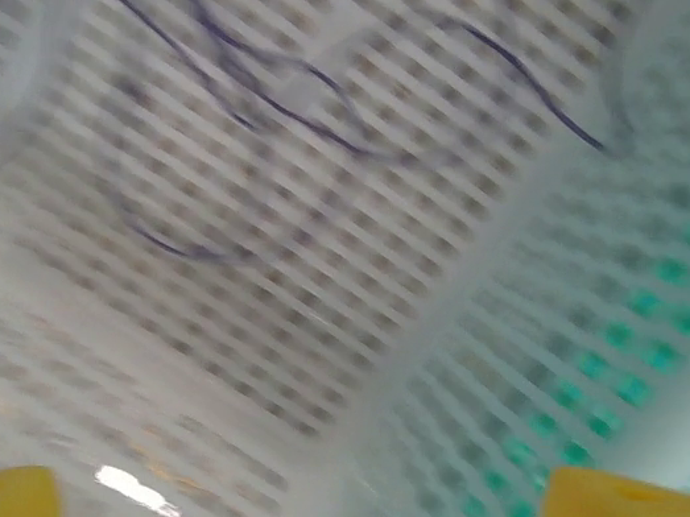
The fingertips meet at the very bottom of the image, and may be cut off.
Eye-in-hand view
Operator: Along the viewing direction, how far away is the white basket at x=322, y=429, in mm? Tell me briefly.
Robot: It's 223mm away.
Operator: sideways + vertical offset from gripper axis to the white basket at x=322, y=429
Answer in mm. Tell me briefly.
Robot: You'd move 10mm to the right and 74mm down.
